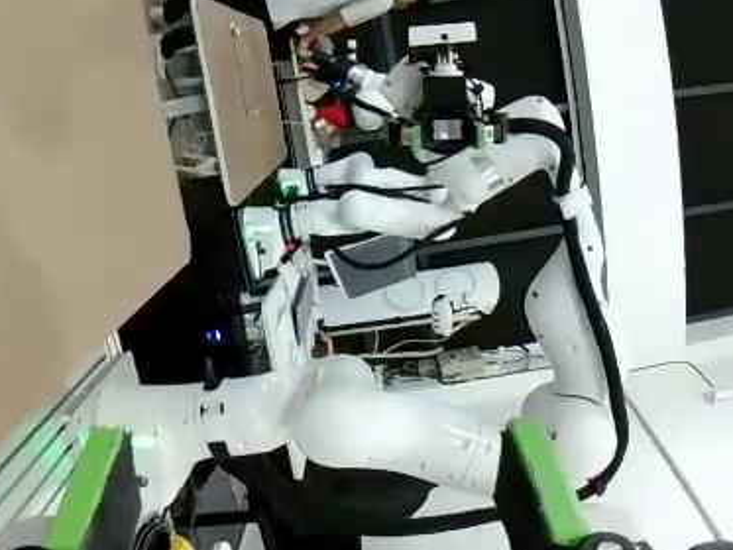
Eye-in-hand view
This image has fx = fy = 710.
the spot at column 620, row 454 distance from lens:
0.9 m
estimated depth of the spot at column 686, row 405:
4.3 m
point-to-point distance the spot at column 173, row 209–the spot at column 702, row 87:
4.5 m
depth reading for the spot at column 627, row 116:
4.5 m
the spot at column 173, row 209 range from camera:
1.0 m
Euclidean the spot at column 627, row 116–the spot at column 620, row 454:
4.1 m
farther from lens, the spot at column 639, row 456 or the spot at column 714, row 513:
the spot at column 639, row 456
the spot at column 702, row 87 depth value:
4.5 m
